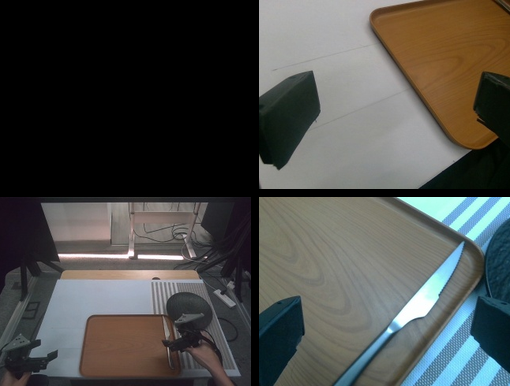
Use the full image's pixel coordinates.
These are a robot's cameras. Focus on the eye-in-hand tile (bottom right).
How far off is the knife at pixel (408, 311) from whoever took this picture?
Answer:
0.173 m
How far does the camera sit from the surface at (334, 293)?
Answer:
0.183 m
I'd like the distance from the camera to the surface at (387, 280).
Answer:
0.189 m
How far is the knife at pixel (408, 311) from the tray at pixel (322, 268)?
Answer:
0.109 m
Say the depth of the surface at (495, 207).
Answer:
0.228 m
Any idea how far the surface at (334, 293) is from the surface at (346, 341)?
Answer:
0.053 m
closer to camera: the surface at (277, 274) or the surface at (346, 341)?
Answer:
the surface at (346, 341)
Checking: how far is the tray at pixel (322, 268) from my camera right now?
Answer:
0.194 m
